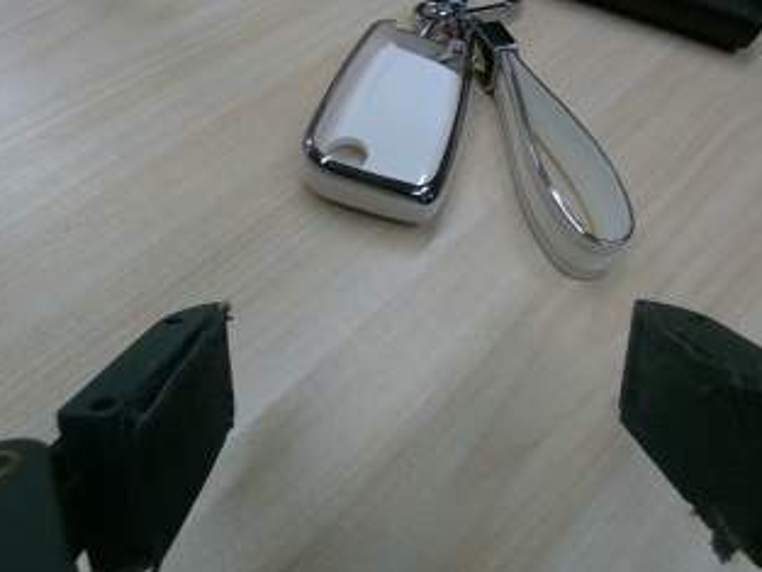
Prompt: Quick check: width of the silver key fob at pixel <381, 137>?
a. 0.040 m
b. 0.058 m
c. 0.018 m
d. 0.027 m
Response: a. 0.040 m

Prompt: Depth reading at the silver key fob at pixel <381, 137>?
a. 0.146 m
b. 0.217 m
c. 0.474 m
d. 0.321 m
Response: a. 0.146 m

